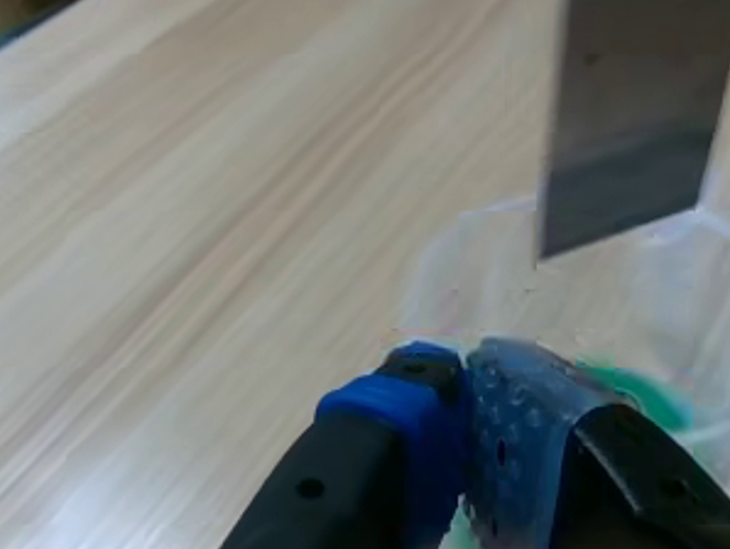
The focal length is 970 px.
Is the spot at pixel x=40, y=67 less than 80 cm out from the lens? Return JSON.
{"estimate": true}
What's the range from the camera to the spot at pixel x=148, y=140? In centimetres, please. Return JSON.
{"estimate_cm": 45.9}
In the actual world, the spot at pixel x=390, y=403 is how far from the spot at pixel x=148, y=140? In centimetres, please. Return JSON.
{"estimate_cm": 38.1}
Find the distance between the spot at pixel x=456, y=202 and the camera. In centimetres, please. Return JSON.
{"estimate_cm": 40.6}
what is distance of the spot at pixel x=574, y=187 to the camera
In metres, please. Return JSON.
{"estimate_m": 0.191}
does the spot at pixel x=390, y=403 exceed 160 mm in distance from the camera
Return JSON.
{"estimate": false}
